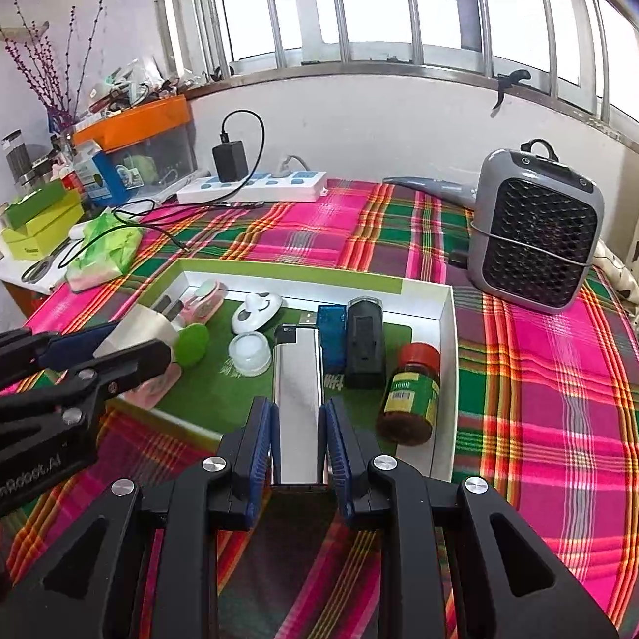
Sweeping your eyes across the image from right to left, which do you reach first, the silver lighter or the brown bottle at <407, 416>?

The brown bottle.

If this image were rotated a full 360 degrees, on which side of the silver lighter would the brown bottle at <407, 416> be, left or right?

Right.

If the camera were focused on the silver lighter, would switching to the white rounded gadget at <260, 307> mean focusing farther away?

Yes.

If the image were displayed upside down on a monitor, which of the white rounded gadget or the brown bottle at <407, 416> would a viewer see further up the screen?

The brown bottle.

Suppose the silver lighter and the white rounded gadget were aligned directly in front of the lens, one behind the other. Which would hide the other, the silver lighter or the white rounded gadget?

The silver lighter.

